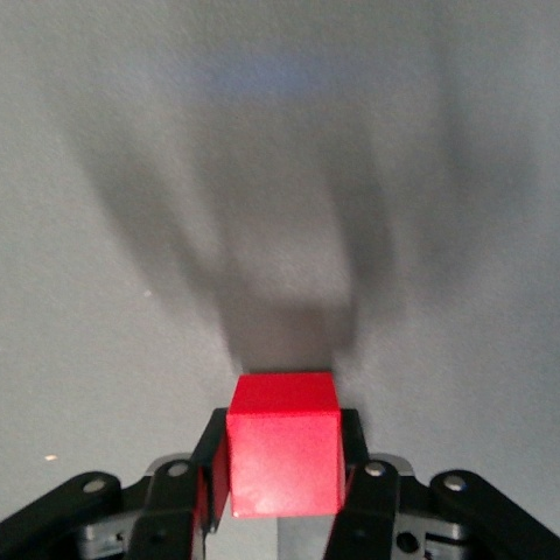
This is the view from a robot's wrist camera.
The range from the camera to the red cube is five inches.
